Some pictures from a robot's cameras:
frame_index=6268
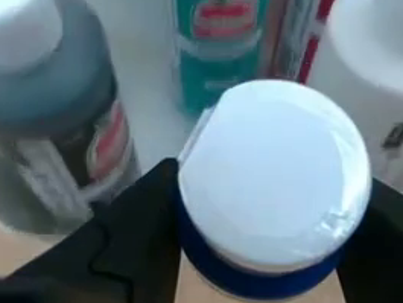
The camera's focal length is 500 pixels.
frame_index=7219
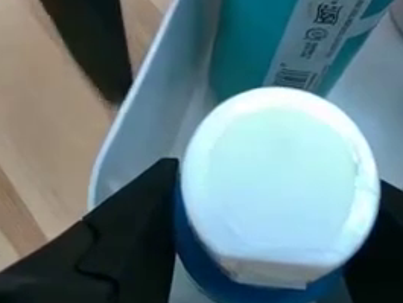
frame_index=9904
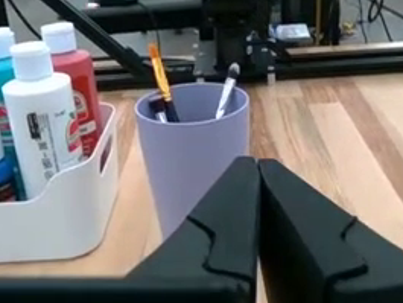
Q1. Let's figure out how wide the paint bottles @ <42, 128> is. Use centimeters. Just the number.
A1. 4.7

